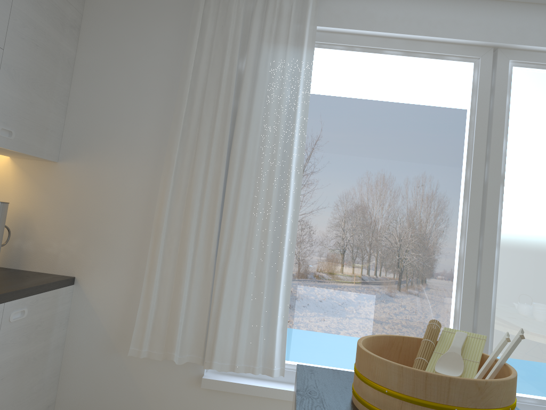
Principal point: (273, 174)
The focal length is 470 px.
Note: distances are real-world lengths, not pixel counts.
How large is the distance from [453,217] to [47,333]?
7.08 ft

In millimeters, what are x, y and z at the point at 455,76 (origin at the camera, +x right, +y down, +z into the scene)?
(1016, -548, 2626)

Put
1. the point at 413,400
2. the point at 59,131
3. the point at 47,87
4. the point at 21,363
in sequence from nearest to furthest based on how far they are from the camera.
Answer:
the point at 413,400 < the point at 21,363 < the point at 47,87 < the point at 59,131

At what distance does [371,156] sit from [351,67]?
518 mm

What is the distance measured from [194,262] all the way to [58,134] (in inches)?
40.7

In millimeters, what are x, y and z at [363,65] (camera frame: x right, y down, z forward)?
(513, -619, 2662)

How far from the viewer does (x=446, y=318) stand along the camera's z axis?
2.49 metres

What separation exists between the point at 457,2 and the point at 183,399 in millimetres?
2561

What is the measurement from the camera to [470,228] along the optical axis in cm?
250

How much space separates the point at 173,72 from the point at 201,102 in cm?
26

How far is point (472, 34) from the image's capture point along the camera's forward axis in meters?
2.55

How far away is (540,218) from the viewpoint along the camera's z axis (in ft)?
8.27

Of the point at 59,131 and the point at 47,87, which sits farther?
the point at 59,131

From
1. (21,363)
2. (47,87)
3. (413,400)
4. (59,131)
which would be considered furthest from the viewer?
(59,131)

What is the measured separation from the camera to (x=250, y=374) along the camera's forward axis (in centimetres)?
248

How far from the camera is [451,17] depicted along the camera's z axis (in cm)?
257

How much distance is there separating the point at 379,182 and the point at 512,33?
3.50ft

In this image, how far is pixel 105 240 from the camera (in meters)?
2.54

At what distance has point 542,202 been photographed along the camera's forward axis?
253cm

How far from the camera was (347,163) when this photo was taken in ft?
8.56

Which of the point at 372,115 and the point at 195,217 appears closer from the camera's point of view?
the point at 195,217

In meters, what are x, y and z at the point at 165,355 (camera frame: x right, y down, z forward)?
(-0.54, 0.90, 2.35)

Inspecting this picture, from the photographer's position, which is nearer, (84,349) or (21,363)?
(21,363)
